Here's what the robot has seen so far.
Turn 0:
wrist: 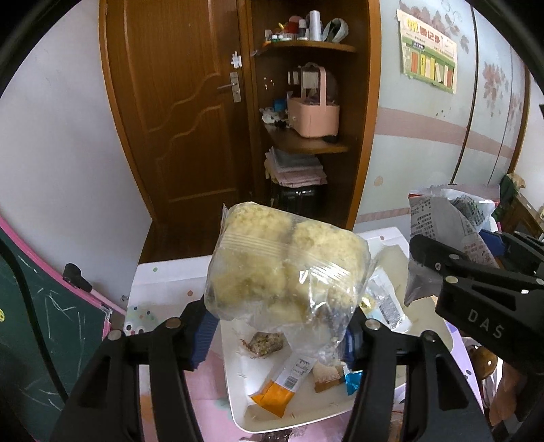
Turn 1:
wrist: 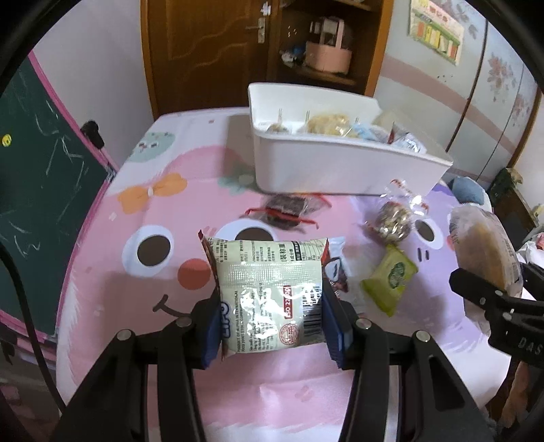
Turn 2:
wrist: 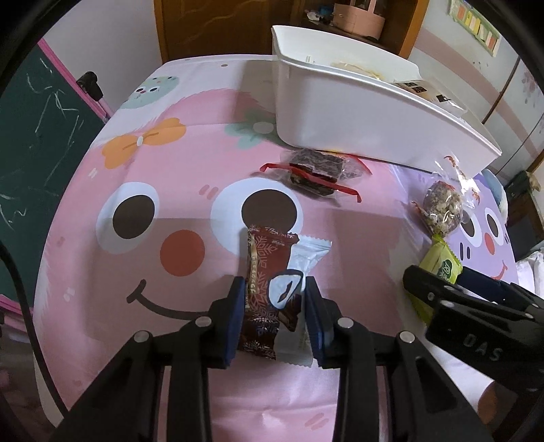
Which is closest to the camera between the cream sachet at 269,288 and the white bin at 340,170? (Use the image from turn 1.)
the cream sachet
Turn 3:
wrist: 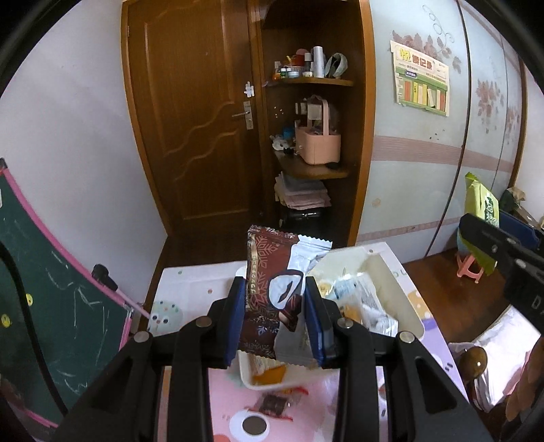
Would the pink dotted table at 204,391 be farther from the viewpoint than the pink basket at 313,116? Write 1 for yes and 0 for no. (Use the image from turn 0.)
0
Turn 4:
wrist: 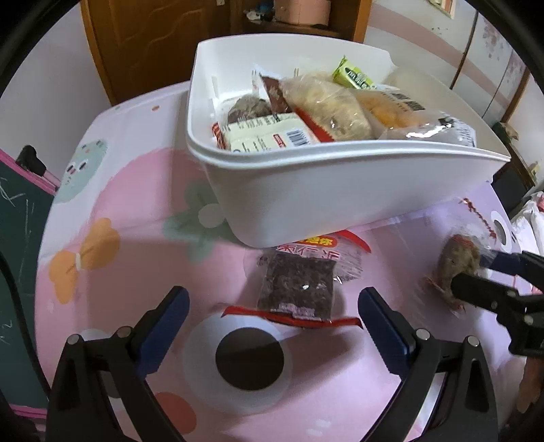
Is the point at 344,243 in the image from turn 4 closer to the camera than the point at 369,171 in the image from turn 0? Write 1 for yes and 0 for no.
1
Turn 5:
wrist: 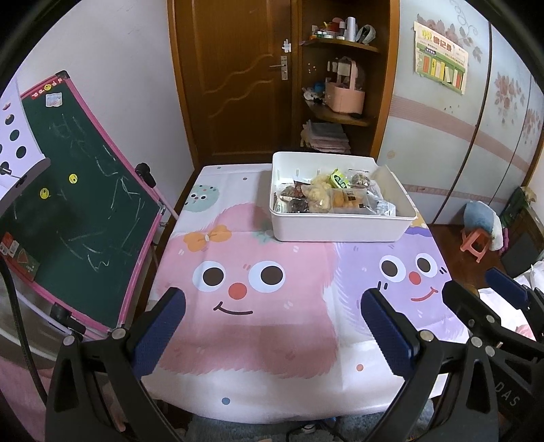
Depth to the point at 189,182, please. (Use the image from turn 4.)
about 6.5 in
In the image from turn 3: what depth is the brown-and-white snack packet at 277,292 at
about 4.3 in
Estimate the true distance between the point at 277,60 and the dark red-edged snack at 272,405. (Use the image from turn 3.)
about 59.0 in
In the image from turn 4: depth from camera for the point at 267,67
about 8.4 in
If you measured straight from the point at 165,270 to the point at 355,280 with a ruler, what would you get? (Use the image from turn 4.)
about 5.2 in
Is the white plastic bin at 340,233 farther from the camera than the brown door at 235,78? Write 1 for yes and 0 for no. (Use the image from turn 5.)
0
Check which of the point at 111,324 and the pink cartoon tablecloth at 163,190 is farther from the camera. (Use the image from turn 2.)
the pink cartoon tablecloth at 163,190
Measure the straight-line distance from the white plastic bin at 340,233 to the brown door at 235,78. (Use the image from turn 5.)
about 55.7 in
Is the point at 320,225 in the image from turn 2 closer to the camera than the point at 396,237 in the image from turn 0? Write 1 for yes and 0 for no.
1
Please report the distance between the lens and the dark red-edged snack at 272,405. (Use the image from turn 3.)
about 10.0 in
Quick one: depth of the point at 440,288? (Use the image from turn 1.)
about 7.5 in
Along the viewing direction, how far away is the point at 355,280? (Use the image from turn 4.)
about 5.2 in
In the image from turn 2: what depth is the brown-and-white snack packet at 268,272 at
about 4.5 in
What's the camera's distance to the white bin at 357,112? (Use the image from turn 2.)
about 5.4 in
